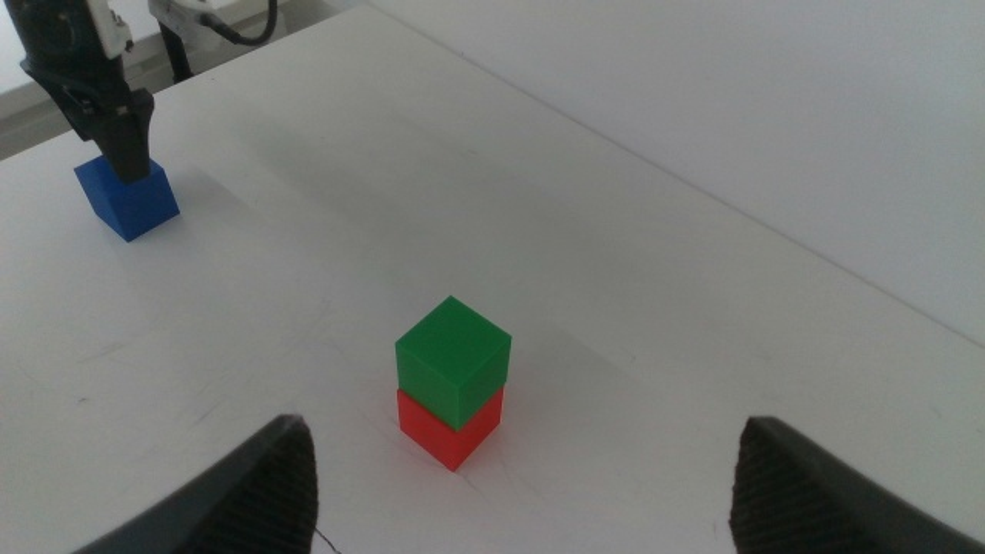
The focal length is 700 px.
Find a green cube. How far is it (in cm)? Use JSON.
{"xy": [453, 351], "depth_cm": 41.2}
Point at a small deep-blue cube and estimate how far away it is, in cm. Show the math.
Pixel: (134, 206)
Edges: (94, 208), (163, 174)
Apparent size = √((163 - 94)² + (208 - 174)²) = 77 px
Actual size ≈ 6.5 cm
Depth = focal length · actual size / apparent size = 700 · 6.5 / 77 = 59.1 cm
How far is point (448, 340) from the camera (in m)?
0.42
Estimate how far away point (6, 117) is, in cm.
71.3
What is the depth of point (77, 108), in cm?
48.3
